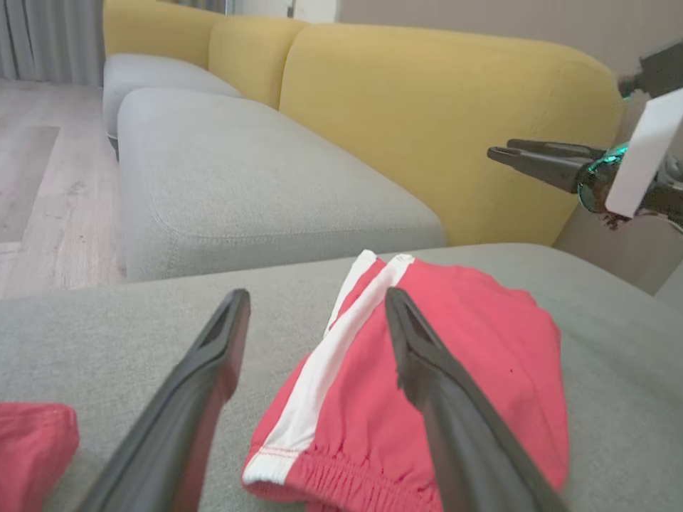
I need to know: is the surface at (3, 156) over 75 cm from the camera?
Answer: Yep
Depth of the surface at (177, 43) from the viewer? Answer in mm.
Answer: 2141 mm
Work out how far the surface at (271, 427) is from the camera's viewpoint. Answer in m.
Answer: 0.163 m
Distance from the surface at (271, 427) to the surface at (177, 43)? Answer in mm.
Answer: 2638 mm
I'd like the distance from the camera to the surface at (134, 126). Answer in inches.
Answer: 32.1 in
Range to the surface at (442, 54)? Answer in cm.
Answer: 78.7 cm
